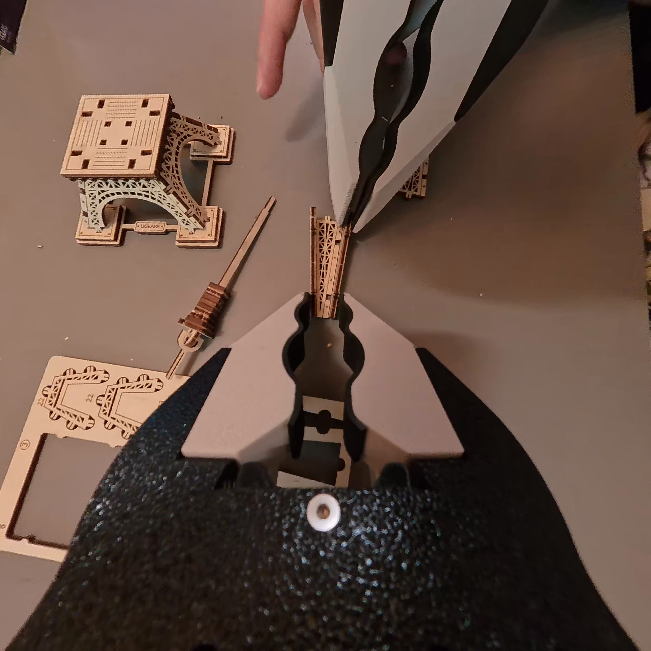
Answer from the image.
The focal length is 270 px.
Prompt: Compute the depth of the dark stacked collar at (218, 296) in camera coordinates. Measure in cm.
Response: 14

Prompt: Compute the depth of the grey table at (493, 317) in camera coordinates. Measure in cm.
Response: 15

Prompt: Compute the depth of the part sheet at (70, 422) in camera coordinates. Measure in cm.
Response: 14

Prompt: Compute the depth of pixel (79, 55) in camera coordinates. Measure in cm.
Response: 19

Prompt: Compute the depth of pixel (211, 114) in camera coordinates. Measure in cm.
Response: 18

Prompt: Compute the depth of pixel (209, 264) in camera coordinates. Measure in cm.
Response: 16

